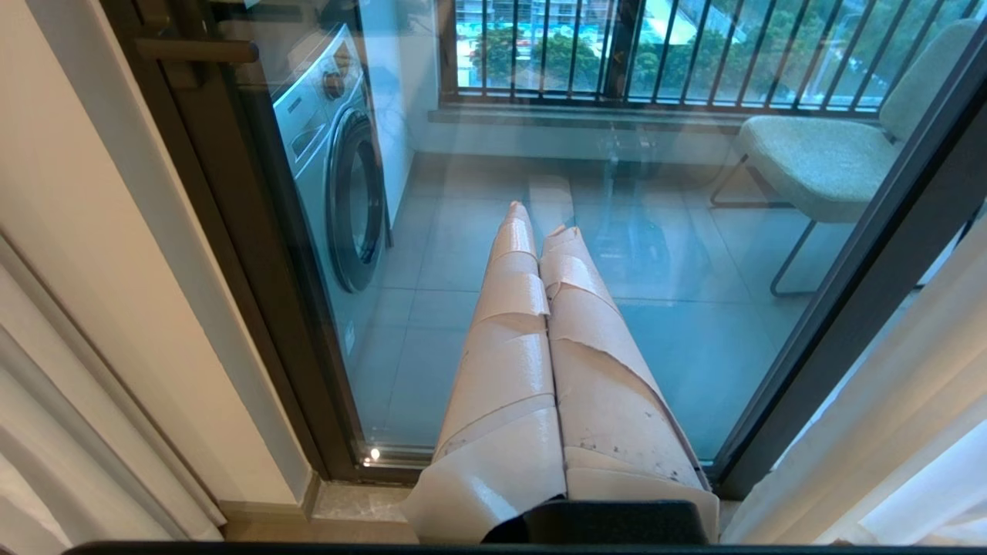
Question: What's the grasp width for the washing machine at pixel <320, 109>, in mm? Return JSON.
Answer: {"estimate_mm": 118}

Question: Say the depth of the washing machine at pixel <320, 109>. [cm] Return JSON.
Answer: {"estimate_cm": 59}

